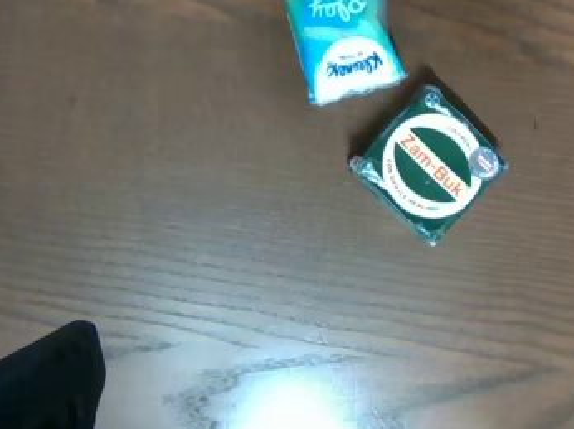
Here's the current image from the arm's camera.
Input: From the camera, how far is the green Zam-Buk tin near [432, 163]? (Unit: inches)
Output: 11.4 in.
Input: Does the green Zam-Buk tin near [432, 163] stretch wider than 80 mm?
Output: No.
